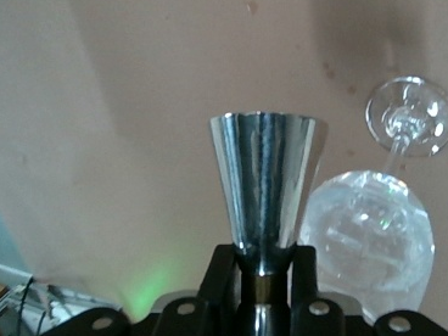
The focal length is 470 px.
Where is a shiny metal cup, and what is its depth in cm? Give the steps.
Position in the image: (269, 151)
Opposite edges: (269, 113), (269, 274)
Span in pixels = 274 - 113 = 161 px
Actual span: about 4.8 cm
Depth = focal length * actual span / span in pixels = 470 * 4.8 / 161 = 14.0 cm
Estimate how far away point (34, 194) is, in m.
0.647
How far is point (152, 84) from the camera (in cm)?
45.3
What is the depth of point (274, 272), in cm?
14.2
